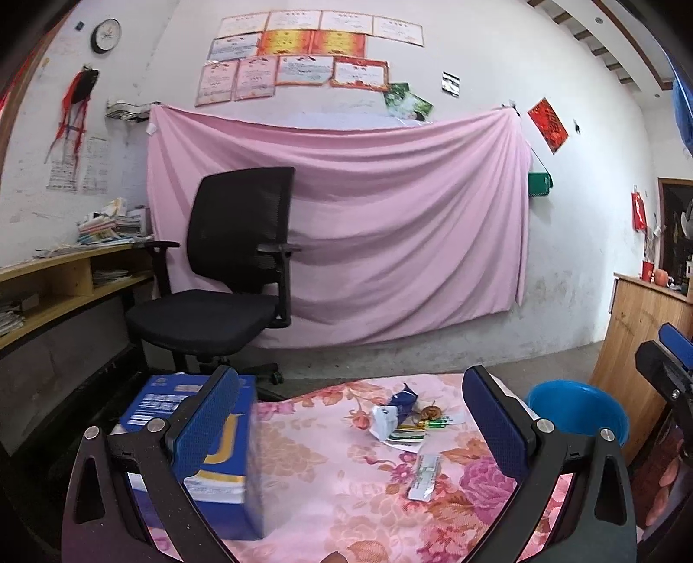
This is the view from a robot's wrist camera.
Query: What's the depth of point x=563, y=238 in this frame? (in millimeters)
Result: 1236
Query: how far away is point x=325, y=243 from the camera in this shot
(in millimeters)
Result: 1028
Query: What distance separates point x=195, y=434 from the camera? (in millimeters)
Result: 65
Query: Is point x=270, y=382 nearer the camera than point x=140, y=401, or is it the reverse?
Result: point x=140, y=401
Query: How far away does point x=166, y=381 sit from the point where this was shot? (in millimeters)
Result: 247
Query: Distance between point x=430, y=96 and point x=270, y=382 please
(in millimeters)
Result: 1569
